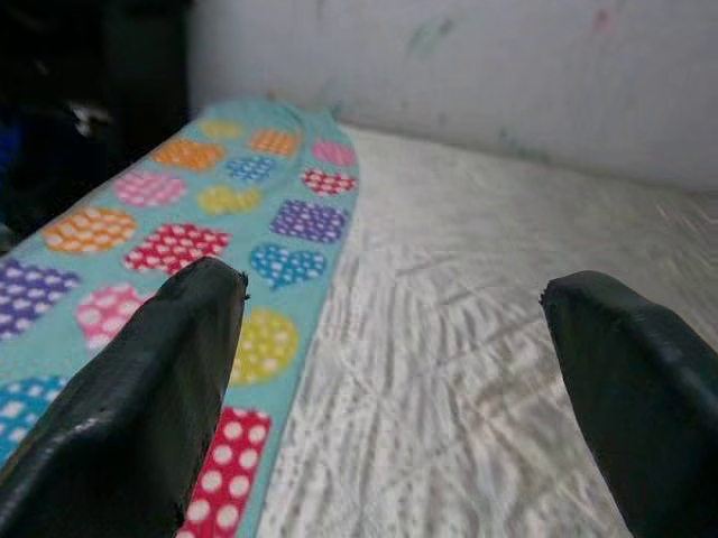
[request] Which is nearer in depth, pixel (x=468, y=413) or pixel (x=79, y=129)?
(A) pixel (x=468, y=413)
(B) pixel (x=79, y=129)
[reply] A
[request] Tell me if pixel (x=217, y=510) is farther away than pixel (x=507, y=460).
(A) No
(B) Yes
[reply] A
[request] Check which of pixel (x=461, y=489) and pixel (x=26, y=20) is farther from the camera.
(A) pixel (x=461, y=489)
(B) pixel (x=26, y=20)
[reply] B
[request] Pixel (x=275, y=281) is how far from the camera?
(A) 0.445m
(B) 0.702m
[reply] B
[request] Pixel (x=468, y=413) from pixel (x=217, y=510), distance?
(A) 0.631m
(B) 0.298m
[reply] B
